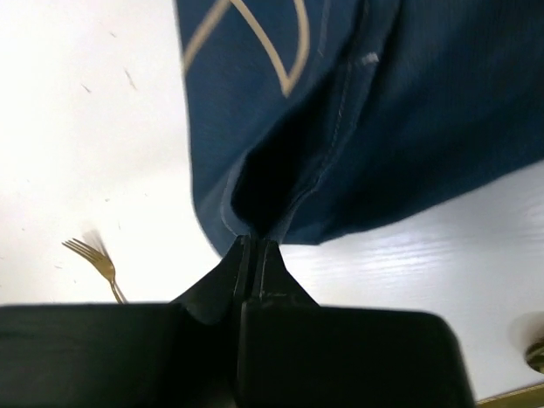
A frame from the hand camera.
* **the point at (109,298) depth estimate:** 35.7 cm.
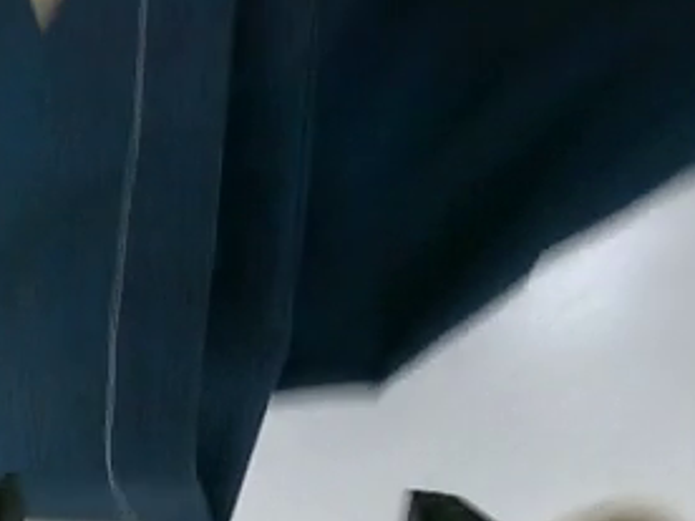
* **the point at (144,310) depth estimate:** 18.5 cm.
